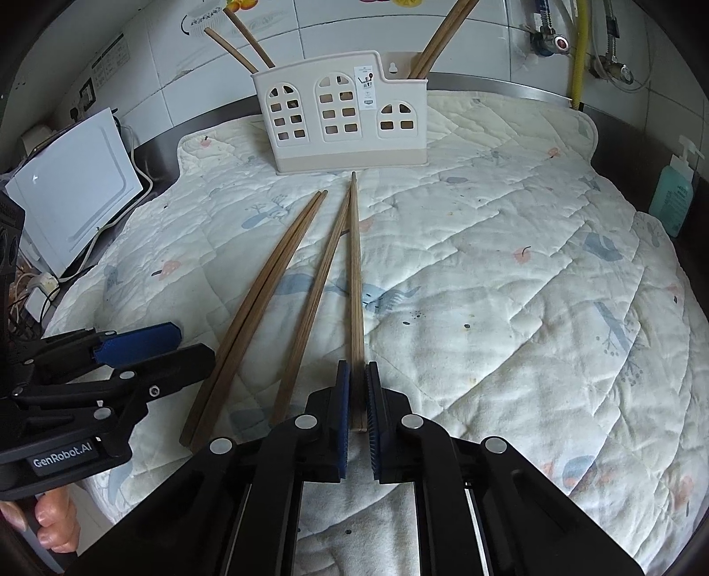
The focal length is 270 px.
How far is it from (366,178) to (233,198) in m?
0.158

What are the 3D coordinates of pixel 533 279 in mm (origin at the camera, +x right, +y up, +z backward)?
(116, 14, -149)

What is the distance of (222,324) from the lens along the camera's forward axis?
0.535ft

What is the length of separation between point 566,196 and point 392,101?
0.718 ft

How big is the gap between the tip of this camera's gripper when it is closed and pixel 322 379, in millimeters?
16

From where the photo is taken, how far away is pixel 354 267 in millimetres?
172

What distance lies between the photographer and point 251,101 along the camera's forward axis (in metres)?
0.355

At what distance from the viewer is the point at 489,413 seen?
103mm

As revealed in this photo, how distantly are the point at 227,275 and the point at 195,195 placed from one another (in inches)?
9.36

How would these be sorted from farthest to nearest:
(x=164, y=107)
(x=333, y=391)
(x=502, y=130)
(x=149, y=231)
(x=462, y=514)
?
(x=164, y=107) → (x=502, y=130) → (x=149, y=231) → (x=333, y=391) → (x=462, y=514)

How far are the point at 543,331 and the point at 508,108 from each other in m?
0.366

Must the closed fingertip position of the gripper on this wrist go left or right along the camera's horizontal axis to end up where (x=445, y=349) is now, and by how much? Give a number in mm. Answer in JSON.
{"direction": "right", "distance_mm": 44}

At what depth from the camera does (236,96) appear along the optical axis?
1.197 ft

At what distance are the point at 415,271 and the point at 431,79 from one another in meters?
0.347

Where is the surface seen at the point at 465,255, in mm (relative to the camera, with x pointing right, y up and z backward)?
(75, 31, -171)

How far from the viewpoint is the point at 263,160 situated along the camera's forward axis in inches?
14.74

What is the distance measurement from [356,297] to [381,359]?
0.135ft

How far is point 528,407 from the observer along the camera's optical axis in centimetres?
10.0

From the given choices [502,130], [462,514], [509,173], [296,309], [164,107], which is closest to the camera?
[462,514]

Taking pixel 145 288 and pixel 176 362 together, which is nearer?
pixel 176 362

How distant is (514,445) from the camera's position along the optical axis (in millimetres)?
90

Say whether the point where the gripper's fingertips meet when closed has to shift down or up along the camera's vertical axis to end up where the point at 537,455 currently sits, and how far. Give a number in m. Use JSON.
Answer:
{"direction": "down", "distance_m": 0.030}

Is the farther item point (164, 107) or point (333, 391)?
point (164, 107)

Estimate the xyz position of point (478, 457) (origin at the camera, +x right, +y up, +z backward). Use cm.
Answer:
(3.6, -4.5, -6.3)

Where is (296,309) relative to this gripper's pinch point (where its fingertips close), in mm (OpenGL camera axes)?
(-35, 32, -29)

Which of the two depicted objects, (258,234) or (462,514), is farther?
(258,234)

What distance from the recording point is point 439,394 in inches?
4.52
